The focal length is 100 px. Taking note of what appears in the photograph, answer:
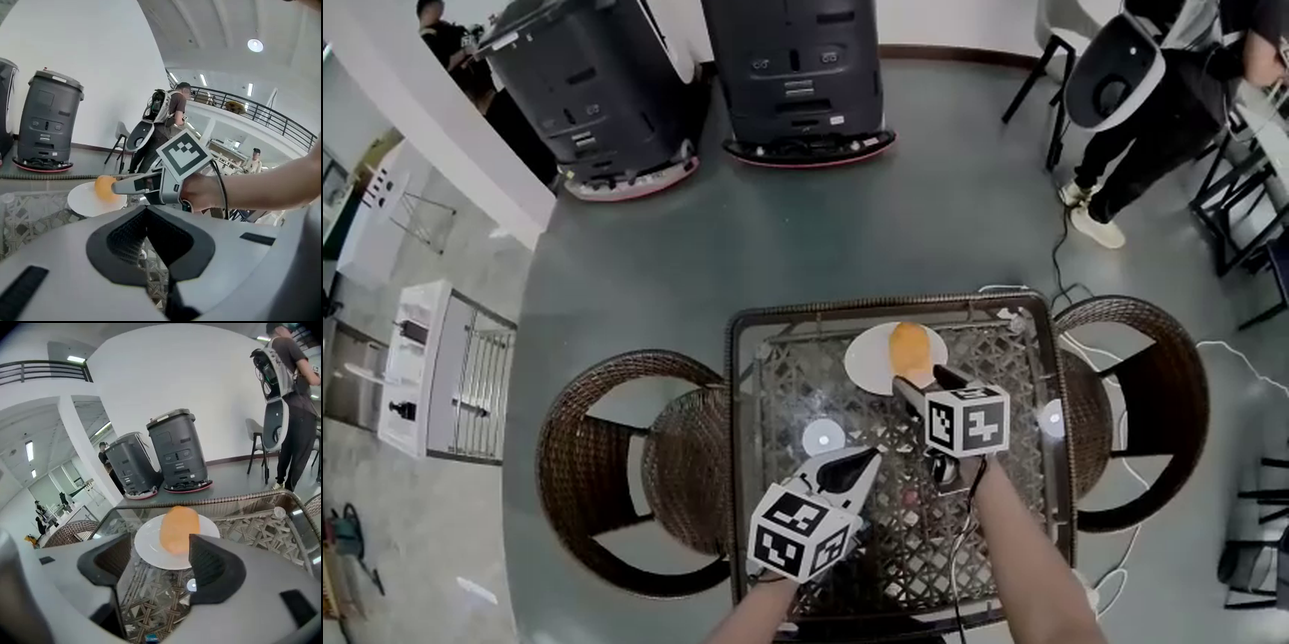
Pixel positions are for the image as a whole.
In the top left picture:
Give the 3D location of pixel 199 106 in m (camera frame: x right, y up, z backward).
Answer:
(1.607, 2.143, -3.897)

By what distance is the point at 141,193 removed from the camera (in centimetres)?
17.8

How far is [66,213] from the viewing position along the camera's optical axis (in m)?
0.172

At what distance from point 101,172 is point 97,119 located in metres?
1.011

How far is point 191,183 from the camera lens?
170mm

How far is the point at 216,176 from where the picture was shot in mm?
166

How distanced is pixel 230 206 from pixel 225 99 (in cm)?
524.6

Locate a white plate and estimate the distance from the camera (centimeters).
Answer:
(81, 199), 20.1 centimeters

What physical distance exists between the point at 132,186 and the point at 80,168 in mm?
1436

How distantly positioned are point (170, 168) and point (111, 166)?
5.574 feet

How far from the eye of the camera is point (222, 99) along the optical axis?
152.31 inches

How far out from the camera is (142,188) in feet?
0.579

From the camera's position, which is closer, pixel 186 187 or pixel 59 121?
pixel 186 187

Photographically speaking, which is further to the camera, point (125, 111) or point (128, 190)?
point (125, 111)

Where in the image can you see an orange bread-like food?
(104, 186)

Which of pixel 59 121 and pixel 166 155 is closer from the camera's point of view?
pixel 166 155

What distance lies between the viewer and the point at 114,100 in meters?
1.662

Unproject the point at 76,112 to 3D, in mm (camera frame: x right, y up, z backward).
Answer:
(-882, 511, -840)

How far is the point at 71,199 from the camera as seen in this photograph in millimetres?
187
